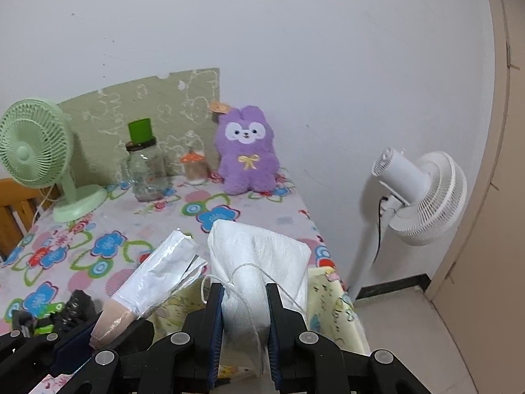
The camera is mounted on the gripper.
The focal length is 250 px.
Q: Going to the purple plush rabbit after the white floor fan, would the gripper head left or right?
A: Left
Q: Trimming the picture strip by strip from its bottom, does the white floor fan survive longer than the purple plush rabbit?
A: No
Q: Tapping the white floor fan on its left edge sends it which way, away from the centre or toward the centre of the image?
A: Away from the centre
